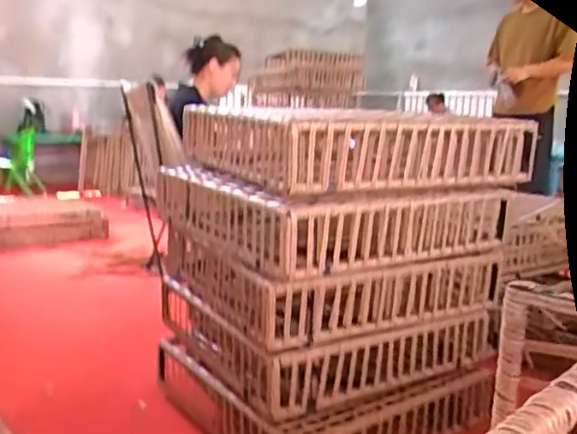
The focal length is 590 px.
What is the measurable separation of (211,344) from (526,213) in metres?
1.037

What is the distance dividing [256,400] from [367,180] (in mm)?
497

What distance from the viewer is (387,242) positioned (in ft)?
3.850

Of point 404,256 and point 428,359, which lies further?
point 428,359

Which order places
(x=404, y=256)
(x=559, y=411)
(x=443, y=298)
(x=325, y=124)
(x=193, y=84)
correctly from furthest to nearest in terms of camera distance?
1. (x=193, y=84)
2. (x=443, y=298)
3. (x=404, y=256)
4. (x=325, y=124)
5. (x=559, y=411)

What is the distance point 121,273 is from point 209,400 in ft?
4.351

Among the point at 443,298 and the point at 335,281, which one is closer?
the point at 335,281

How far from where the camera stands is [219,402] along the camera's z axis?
4.916 ft

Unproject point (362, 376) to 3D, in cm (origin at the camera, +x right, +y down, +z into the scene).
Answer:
(16.1, 34.7, 128.7)

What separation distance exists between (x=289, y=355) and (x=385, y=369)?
264 mm

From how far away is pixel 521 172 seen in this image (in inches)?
52.82

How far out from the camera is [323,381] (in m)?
1.225

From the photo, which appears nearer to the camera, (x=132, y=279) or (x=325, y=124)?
(x=325, y=124)

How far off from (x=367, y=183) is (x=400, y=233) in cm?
14.3

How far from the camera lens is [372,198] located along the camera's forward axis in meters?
1.158

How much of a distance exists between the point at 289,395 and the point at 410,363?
334 mm

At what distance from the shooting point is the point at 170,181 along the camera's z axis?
150.2 centimetres

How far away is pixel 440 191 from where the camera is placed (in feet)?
4.096

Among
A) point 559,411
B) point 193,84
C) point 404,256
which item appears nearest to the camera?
point 559,411

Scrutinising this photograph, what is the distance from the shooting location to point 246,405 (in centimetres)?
121.9

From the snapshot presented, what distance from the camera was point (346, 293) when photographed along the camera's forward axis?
3.989 feet

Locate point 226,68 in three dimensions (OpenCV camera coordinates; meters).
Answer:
(-0.274, -0.655, 2.615)

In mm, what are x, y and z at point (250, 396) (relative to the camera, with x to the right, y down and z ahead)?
(-79, 372, 1228)
